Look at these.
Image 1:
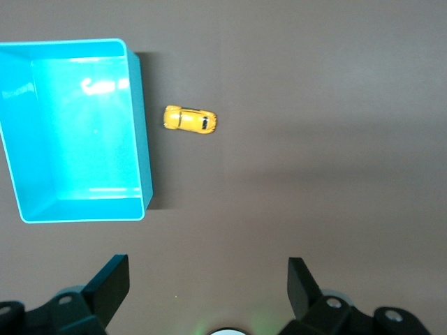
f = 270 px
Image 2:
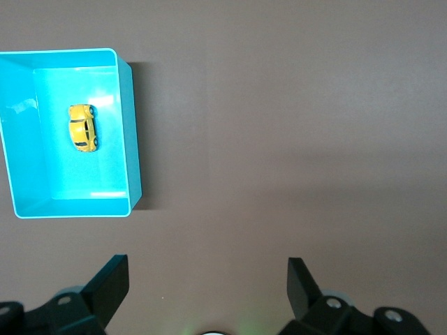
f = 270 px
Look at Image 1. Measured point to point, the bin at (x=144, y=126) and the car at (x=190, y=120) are 97 millimetres apart.
